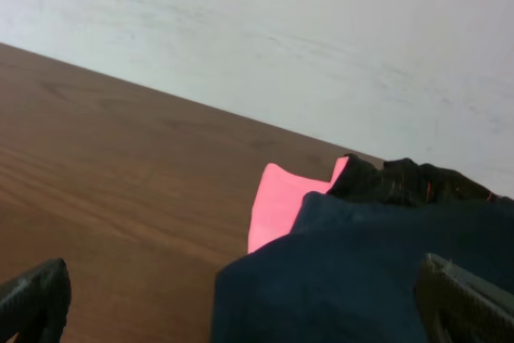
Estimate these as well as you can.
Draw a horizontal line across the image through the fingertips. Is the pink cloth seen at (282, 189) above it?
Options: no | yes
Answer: yes
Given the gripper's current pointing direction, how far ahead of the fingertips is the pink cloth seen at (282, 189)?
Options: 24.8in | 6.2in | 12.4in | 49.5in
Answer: 12.4in
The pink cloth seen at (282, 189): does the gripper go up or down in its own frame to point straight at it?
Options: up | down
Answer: down
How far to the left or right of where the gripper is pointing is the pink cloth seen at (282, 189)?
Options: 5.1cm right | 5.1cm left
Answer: 5.1cm right
